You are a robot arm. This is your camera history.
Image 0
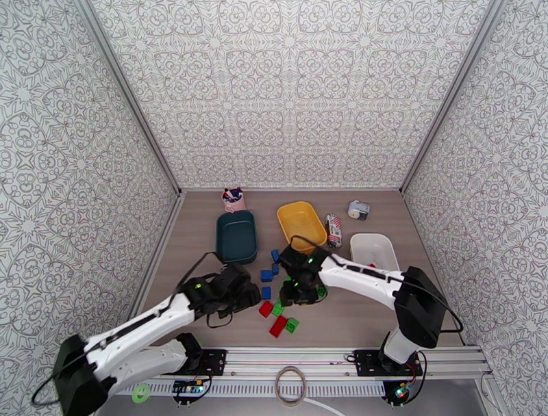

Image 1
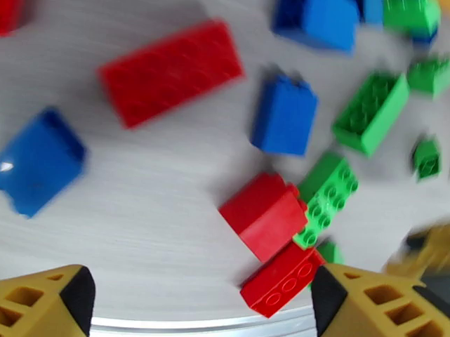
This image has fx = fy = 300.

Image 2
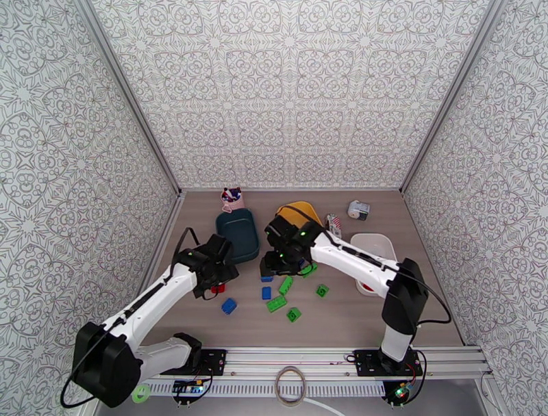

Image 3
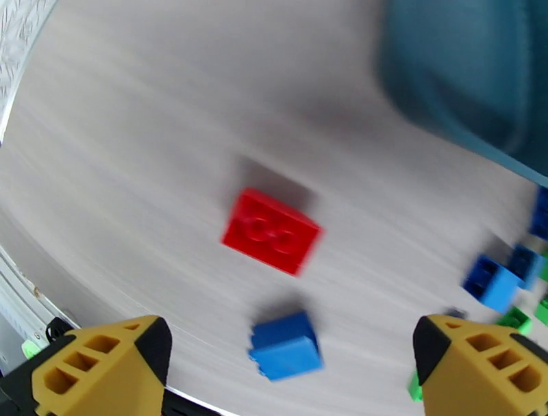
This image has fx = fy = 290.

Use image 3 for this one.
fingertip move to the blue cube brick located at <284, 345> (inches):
left: 0.0; down: 2.6; forward: 1.8
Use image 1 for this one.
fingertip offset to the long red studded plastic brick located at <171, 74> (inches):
left: 0.5; up: 2.1; forward: 3.0
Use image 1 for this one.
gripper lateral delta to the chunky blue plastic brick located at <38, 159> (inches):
left: 2.7
